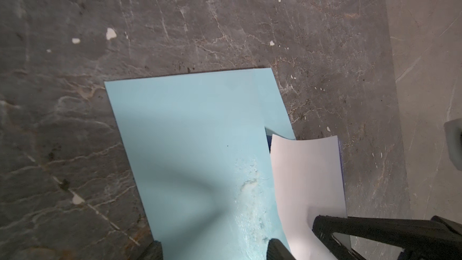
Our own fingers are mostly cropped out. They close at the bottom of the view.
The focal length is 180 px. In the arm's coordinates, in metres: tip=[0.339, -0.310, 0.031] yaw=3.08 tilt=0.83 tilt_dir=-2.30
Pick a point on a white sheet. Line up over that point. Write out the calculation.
White sheet: at (306, 162)
Spot straight below the gripper: (196, 243)
Gap right in the image ≈ 0.103 m
Gap up in the image ≈ 0.050 m
Image right, in the arm's axes = (cos(yaw), sin(yaw)) = (cos(3.08), sin(3.08)) = (-0.998, 0.062)
Image up, in the arm's axes = (-sin(yaw), cos(yaw)) = (-0.062, -0.998)
Move = gap right × image right + gap up × image up = 0.103 × (-0.998, 0.062) + 0.050 × (-0.062, -0.998) = (-0.106, -0.044) m
Target = tip + move = (0.339, -0.310) + (-0.106, -0.044) = (0.233, -0.354) m
Length of the move = √((-0.106)² + (-0.044)²) = 0.115 m
Lined up already (within 0.02 m)? 0.115 ≥ 0.02, so no
